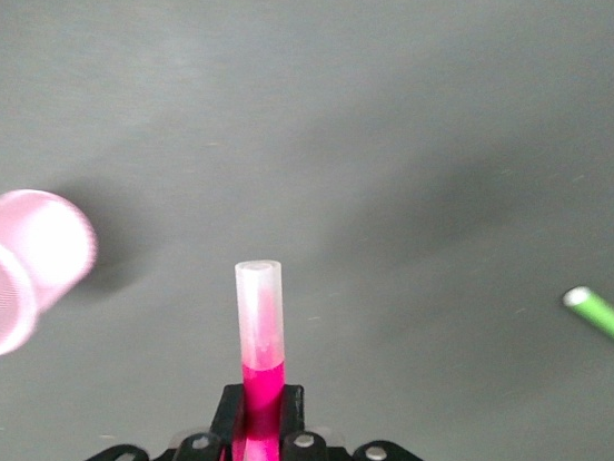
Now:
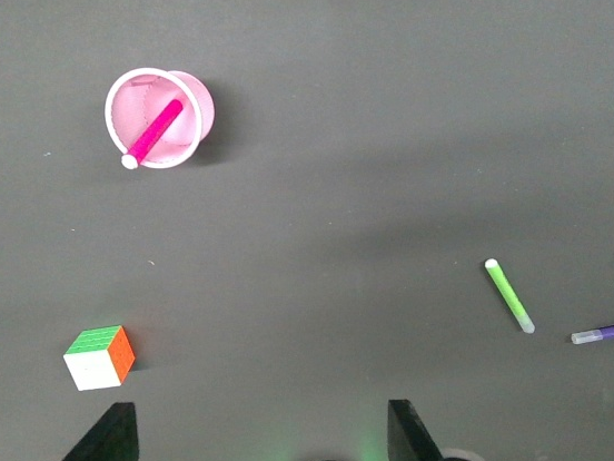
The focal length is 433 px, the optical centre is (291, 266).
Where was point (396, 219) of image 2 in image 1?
[405, 280]
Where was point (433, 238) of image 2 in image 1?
[471, 288]
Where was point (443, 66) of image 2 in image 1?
[388, 36]
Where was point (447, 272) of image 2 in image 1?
[511, 326]
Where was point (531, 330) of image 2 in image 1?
out of view
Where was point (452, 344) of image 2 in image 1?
[555, 418]
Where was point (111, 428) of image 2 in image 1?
on the gripper
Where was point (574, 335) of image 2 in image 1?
out of view
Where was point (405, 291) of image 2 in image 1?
[456, 369]
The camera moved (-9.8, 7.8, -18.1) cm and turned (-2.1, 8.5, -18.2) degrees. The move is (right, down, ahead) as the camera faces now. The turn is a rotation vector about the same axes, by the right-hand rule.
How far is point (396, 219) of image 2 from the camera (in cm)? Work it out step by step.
Same point in image 1: (405, 280)
Lens distortion: small
With the camera's turn undone = (405, 280) rotated by (2.1, -8.5, 18.2) degrees = (332, 288)
Shift in y = 288 - 219 = 69 px
Pixels from centre = 288 - 266 = 22 px
Depth = (focal length * move down - pixels from centre * move ahead) / shift = (433 * 7.8 - 22 * (-18.1)) / 69 = (3377.4 - (-398.2)) / 69 = 3775.6 / 69 = 54.7 cm
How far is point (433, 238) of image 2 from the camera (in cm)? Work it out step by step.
Same point in image 1: (471, 288)
Lens distortion: small
With the camera's turn undone = (471, 288) rotated by (2.1, -8.5, 18.2) degrees = (388, 314)
Shift in y = 314 - 238 = 76 px
Pixels from centre = 314 - 266 = 48 px
Depth = (focal length * move down - pixels from centre * move ahead) / shift = (433 * 7.8 - 48 * (-18.1)) / 76 = (3377.4 - (-868.8)) / 76 = 4246.2 / 76 = 55.9 cm
